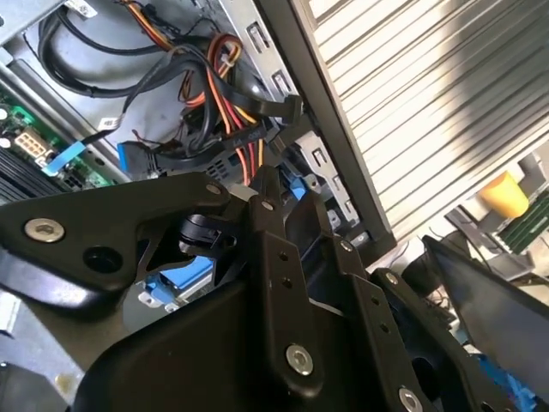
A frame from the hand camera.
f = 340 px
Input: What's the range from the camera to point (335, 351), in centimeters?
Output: 7.8 centimeters
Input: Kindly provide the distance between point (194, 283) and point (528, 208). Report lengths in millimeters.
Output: 784 millimeters
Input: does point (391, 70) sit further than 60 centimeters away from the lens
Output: No
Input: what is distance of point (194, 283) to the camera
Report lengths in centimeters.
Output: 22.4 centimeters
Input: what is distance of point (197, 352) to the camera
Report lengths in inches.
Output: 2.5 inches
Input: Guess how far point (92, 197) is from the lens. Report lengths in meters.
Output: 0.080 meters
